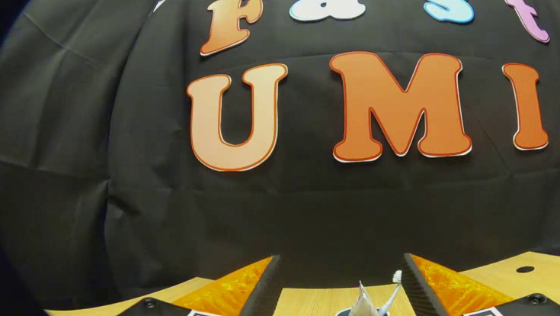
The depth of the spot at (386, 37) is 57.3 cm.
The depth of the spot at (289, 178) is 59.8 cm.
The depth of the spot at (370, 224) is 54.2 cm.
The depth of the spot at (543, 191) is 38.9 cm.
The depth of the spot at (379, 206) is 54.0 cm.
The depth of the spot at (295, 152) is 60.2 cm.
